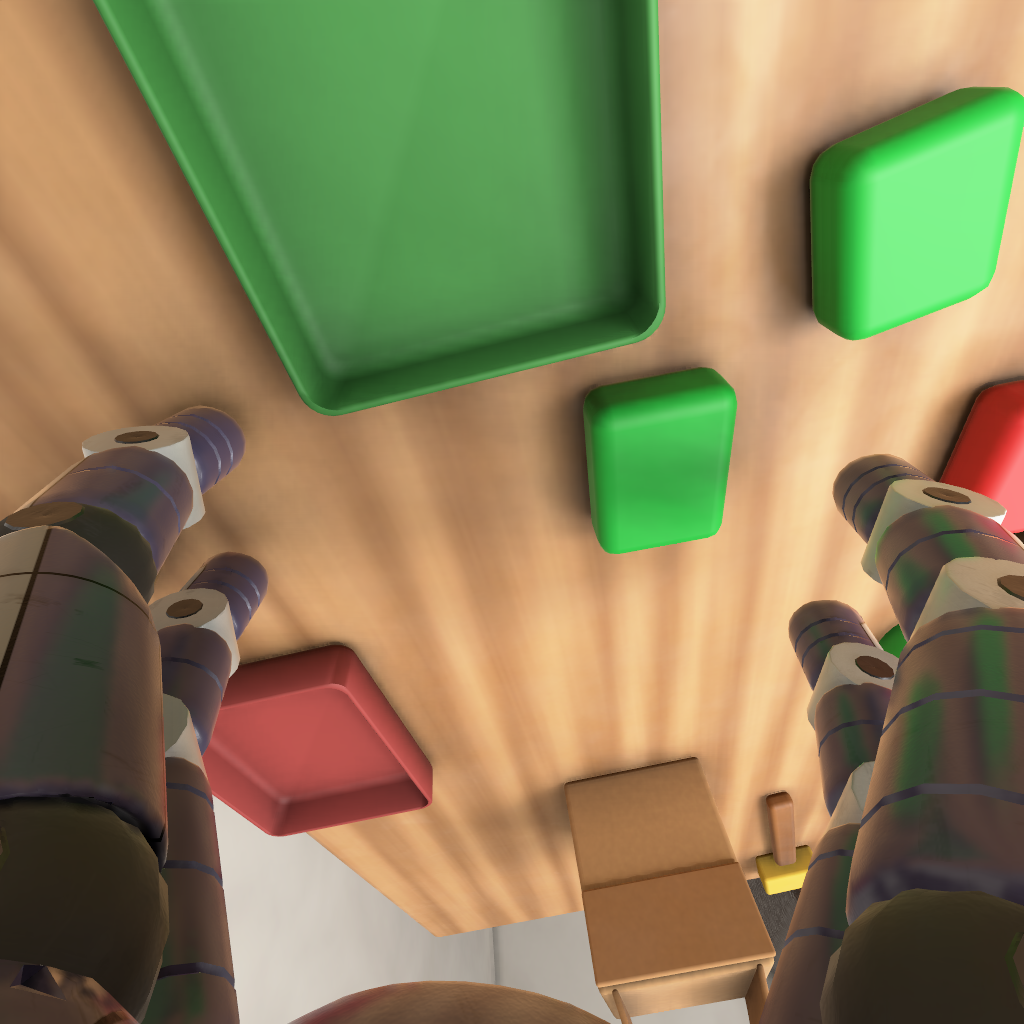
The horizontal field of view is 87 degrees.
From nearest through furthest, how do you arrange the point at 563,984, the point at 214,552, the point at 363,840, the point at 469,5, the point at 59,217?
the point at 469,5 < the point at 59,217 < the point at 214,552 < the point at 363,840 < the point at 563,984

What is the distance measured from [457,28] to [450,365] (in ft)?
0.288

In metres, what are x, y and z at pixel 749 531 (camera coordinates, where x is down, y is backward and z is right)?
(0.010, -0.272, 0.121)

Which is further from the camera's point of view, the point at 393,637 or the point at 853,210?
the point at 393,637

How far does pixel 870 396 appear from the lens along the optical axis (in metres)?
0.228

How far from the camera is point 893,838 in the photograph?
60 mm

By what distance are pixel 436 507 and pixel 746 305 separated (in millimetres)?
148

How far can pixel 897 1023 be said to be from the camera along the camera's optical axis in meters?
0.045

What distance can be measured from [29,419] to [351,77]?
0.547ft

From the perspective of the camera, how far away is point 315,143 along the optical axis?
151mm

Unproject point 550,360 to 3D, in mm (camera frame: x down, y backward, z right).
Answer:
(-49, -173, 12)

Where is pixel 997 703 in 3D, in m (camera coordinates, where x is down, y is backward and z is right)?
(0.026, -0.071, 0.065)

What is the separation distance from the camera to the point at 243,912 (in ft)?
3.027

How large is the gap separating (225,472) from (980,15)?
0.265 metres

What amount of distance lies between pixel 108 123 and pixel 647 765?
472 mm

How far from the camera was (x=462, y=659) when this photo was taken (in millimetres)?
315

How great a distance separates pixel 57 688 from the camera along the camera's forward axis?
0.066 meters

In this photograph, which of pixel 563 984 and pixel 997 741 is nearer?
pixel 997 741

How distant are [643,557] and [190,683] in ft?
0.667

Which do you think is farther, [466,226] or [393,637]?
[393,637]

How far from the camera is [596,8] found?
0.139m

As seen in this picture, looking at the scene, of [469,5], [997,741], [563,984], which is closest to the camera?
[997,741]

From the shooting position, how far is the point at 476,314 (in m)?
0.186
